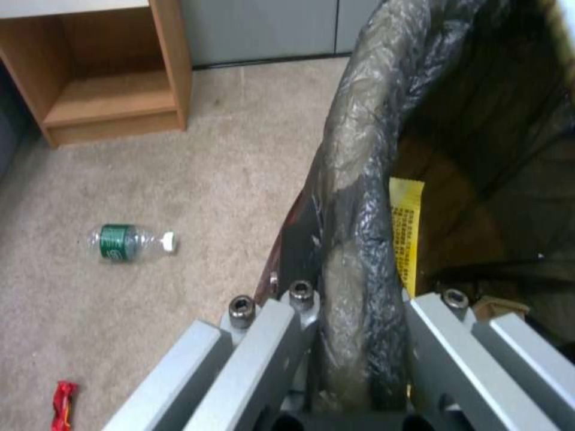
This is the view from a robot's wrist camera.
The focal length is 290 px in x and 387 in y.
Query: please estimate depth for the red wrapper @ <63, 404>
Result: 466 millimetres.
Query: please estimate depth for the small green bottle @ <123, 242>
Result: 597 millimetres.
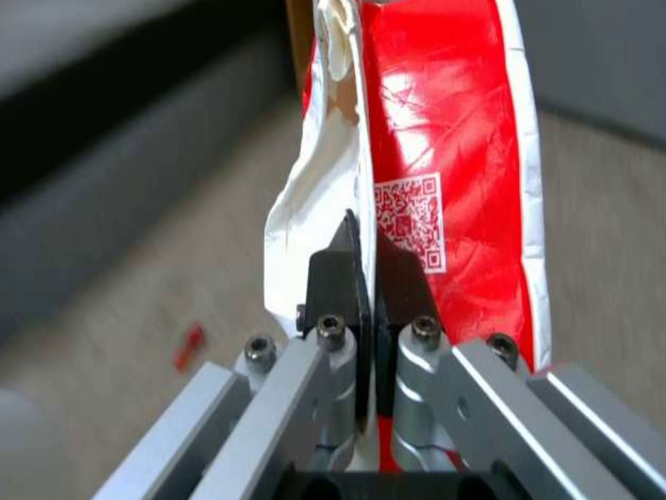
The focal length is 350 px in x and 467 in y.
Query: please estimate depth for the red-and-white wrapper @ <445, 158>
Result: 149 millimetres.
Query: please estimate depth for the spot at pixel <90, 245>
Result: 701 millimetres.
